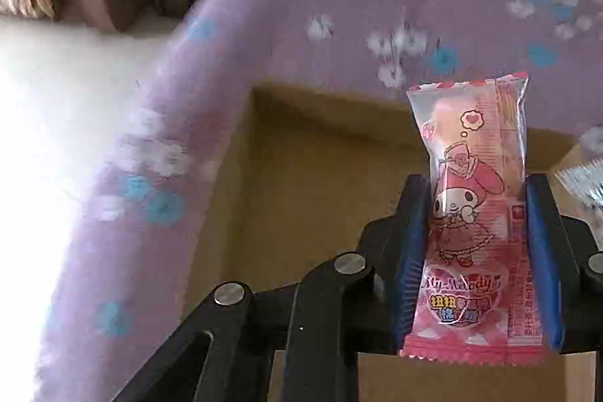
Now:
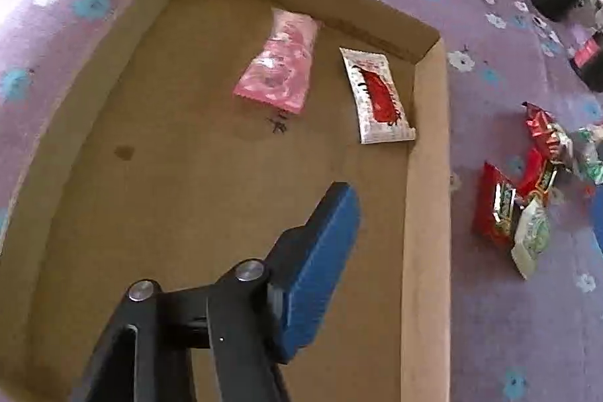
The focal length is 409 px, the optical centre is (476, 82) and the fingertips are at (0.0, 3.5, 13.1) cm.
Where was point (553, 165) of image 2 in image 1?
out of view
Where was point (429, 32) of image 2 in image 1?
[562, 140]
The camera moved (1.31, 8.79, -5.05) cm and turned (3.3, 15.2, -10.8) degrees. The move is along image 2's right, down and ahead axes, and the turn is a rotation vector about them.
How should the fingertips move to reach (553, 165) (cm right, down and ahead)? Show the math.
In image 1: out of view, so can't triangulate
Depth ≈ 33.2 cm
Right of the camera ≈ 6.4 cm
Down from the camera ≈ 7.0 cm
From the fingertips = (right, down, depth) − fingertips = (6.4, 7.0, 33.2) − (0.0, 3.5, 13.1) = (6.4, 3.5, 20.1) cm
Between the fingers? no
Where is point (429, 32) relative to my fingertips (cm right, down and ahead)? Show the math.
In image 1: (562, 140)
Lens distortion: small
Without the rotation = (562, 140) rotated by (-3.3, -15.2, 10.8) degrees = (439, 168)
Shift in y = 168 − 32 = 136 px
Pixels from centre = 168 − 82 = 86 px
Depth = (focal length × move down − pixels from centre × move ahead) / shift = (409 × 8.79 − 86 × (-5.05)) / 136 = (3595.11 − (-434.3)) / 136 = 4029.41 / 136 = 29.6 cm
Right of the camera = (x − centre x) × depth / focal length = (429 − 476) × 29.6 / 409 = -3.4 cm
Down from the camera = (y − centre y) × depth / focal length = (32 − 82) × 29.6 / 409 = -3.6 cm
From the fingertips = (right, down, depth) − fingertips = (-3.4, -3.6, 29.6) − (0.0, 3.5, 13.1) = (-3.4, -7.1, 16.5) cm
Between the fingers? no
